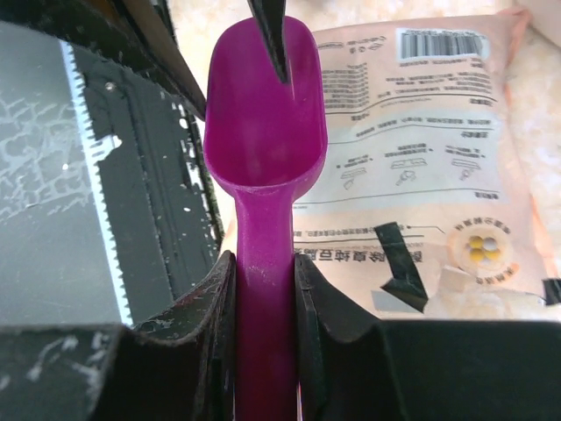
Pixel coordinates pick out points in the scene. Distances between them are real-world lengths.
dist pixel (x=46, y=186) to pixel (x=14, y=18):
36.8 cm.
farthest of pixel (x=558, y=168) and pixel (x=308, y=157):
Pixel (x=558, y=168).
distance between pixel (x=308, y=157) and pixel (x=116, y=79):
33.5 cm.
